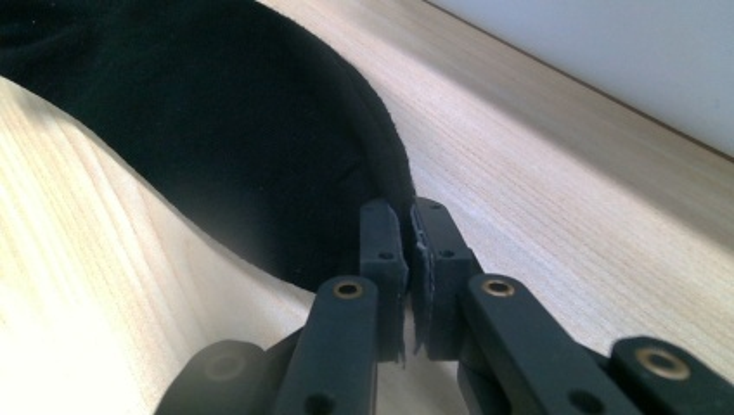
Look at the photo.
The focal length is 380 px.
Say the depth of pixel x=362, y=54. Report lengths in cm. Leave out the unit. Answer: 15.7
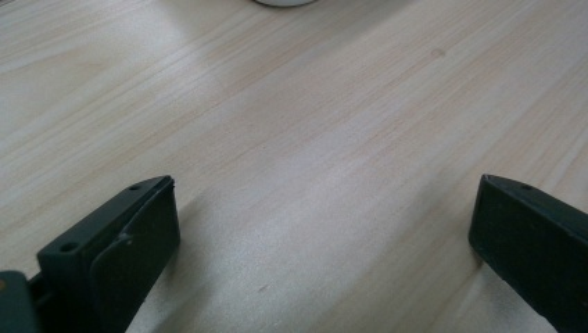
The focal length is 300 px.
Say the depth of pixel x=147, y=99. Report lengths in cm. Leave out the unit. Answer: 12.1
